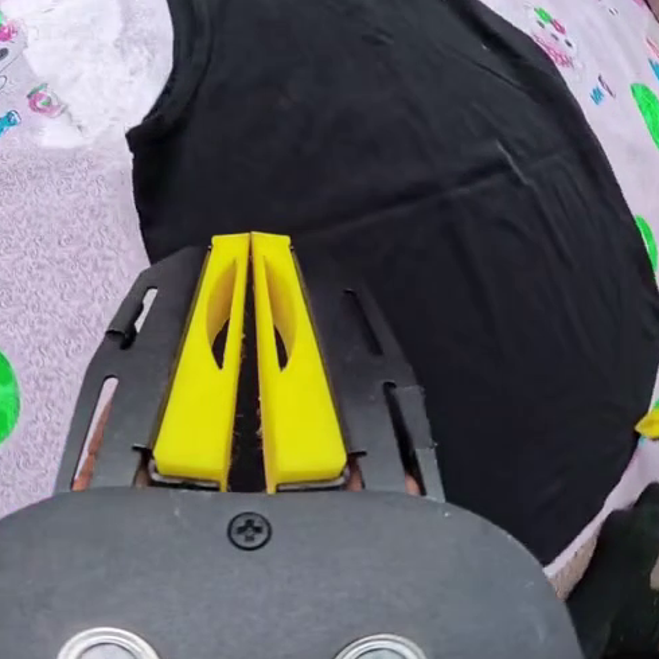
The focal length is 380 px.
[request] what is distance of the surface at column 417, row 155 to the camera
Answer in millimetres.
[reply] About 353 millimetres
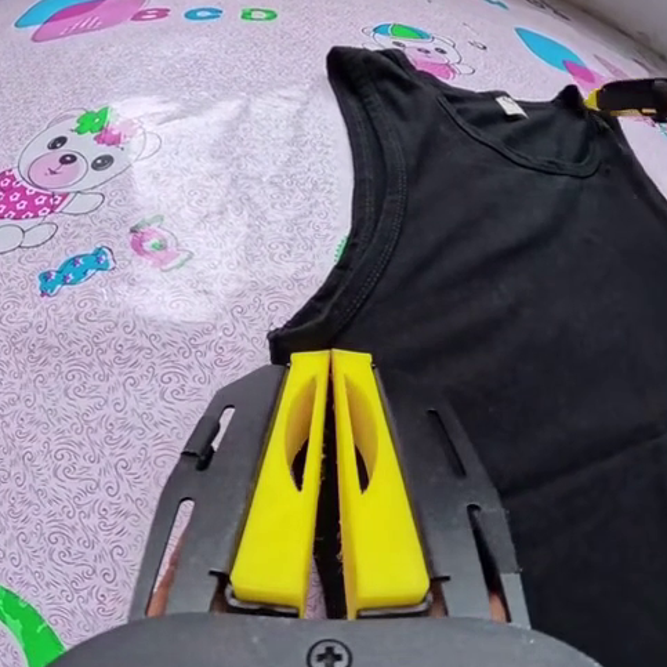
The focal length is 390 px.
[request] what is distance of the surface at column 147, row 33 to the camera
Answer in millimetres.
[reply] About 359 millimetres
